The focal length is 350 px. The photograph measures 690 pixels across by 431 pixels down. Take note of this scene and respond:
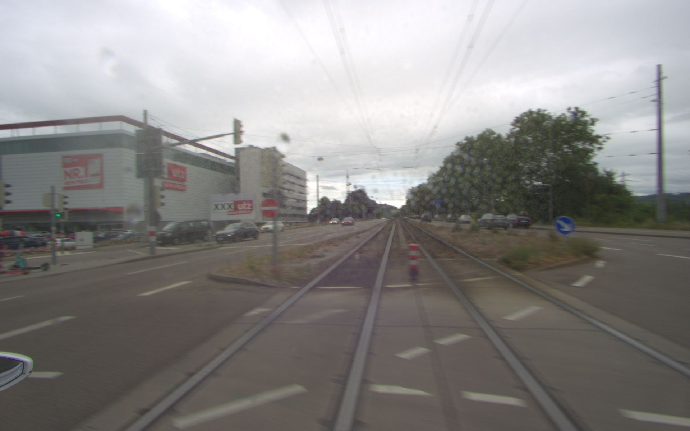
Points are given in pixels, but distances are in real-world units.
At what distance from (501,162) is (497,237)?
32.2m

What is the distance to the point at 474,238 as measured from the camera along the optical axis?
72.2 feet

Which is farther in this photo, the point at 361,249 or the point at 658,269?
the point at 361,249

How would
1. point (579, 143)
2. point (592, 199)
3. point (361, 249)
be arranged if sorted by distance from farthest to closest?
1. point (579, 143)
2. point (592, 199)
3. point (361, 249)

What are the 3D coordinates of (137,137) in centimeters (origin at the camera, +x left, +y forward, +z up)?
(1074, 1820, 421)

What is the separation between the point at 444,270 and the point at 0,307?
9760 millimetres

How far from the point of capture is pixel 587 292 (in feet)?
21.8

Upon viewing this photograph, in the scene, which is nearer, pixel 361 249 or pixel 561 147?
pixel 361 249

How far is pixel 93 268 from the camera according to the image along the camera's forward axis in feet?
42.7

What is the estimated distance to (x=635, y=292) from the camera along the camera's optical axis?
21.5 feet

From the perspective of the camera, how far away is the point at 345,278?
28.2 ft

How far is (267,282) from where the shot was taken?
7.96 meters

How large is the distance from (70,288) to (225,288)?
14.5ft

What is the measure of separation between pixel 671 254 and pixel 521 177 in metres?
37.5

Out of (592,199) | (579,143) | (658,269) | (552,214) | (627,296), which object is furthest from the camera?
(579,143)

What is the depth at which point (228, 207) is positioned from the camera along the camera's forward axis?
194 ft

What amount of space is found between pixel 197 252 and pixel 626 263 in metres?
18.1

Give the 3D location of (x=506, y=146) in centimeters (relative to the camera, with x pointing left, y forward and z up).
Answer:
(-2150, 4723, 974)

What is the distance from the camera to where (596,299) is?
609 centimetres

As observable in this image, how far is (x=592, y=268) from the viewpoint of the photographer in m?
9.29

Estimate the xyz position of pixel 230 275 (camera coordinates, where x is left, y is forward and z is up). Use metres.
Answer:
(2.83, 8.67, -1.27)

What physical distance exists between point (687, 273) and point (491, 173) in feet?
184

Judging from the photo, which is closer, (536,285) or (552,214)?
(536,285)
